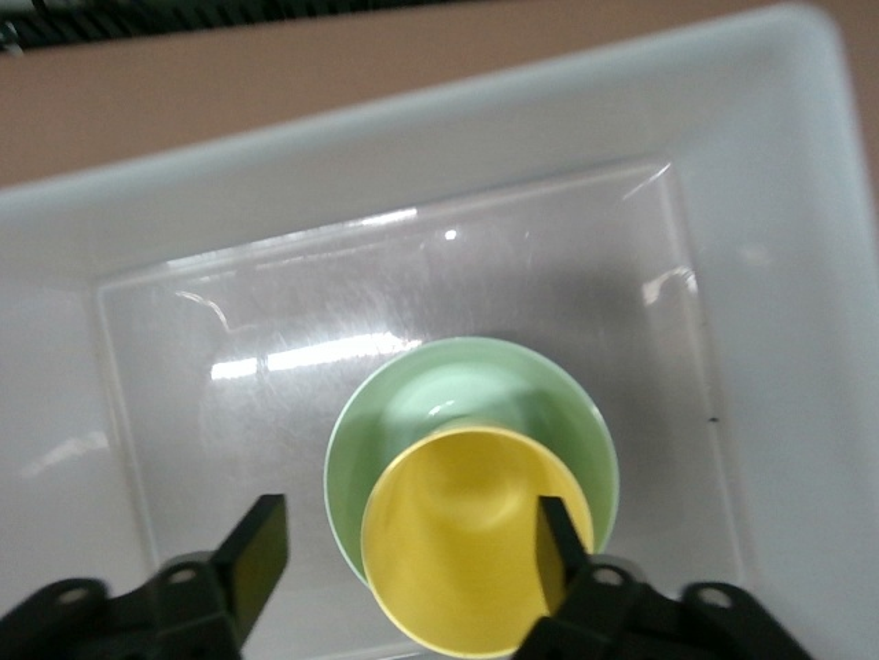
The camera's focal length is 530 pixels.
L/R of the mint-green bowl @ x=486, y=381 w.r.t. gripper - right
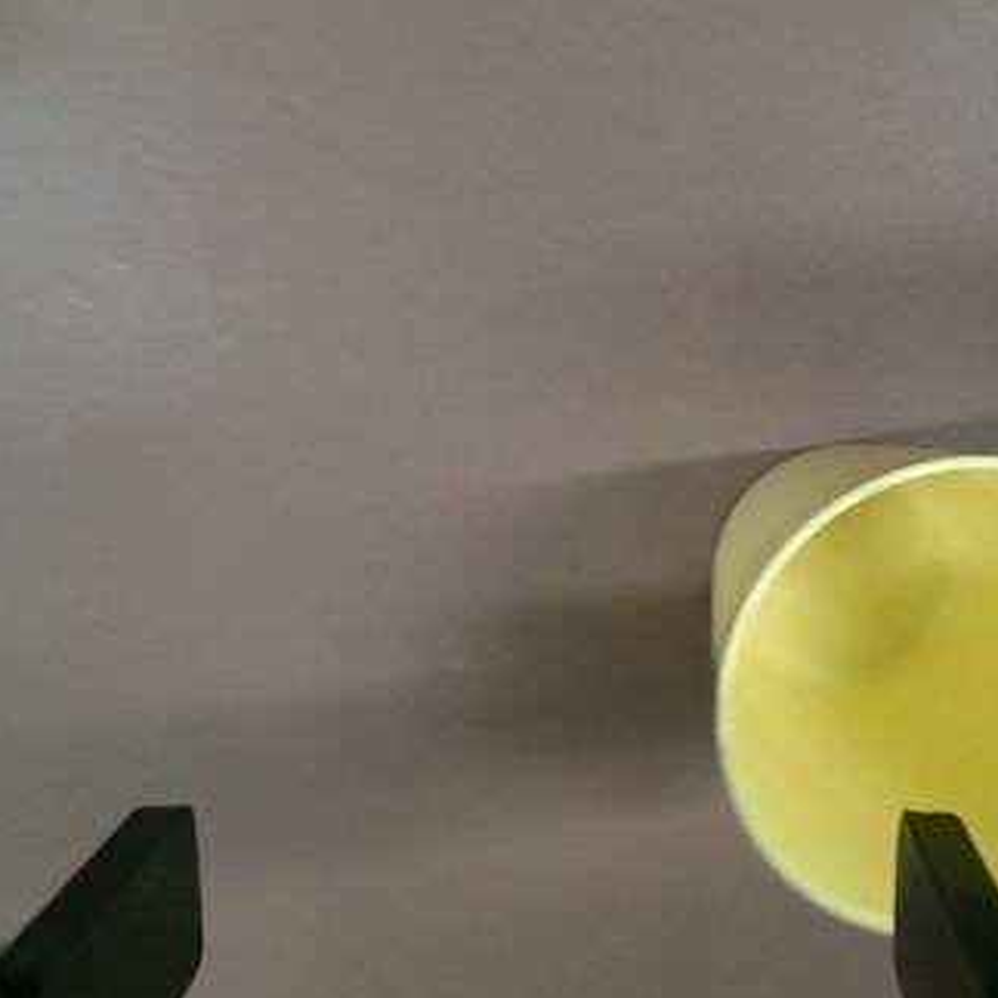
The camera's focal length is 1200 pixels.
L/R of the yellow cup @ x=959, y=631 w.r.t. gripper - right
